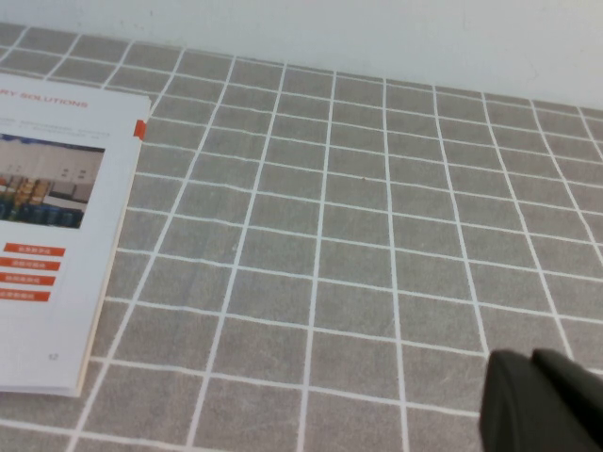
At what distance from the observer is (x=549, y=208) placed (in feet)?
1.46

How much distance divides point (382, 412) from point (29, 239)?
218 mm

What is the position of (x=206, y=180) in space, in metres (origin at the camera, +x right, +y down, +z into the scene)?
(-0.066, -0.041, 0.402)

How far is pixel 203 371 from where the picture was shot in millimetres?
282

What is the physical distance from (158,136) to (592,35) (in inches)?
16.03

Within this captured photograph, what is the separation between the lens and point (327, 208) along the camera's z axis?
399mm

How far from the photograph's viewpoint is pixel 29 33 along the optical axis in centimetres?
52.0

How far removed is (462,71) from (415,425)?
0.39 meters

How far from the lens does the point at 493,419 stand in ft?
0.37

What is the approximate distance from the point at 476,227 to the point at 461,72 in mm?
218

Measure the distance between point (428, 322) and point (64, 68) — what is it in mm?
367

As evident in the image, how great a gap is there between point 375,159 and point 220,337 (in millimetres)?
222

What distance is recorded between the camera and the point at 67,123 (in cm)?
42.4

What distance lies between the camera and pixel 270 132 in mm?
465

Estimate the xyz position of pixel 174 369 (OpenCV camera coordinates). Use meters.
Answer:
(-0.061, 0.064, 0.280)

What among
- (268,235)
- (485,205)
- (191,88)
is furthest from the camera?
(191,88)

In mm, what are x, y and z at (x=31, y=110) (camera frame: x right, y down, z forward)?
(-200, -95, 429)

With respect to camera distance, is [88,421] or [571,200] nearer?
[88,421]

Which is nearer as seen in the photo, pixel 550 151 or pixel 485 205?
pixel 485 205

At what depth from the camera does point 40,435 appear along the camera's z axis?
24.6cm

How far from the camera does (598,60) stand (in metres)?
0.55

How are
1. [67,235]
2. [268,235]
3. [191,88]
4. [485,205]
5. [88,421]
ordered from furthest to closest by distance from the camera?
[191,88] > [485,205] > [268,235] > [67,235] > [88,421]
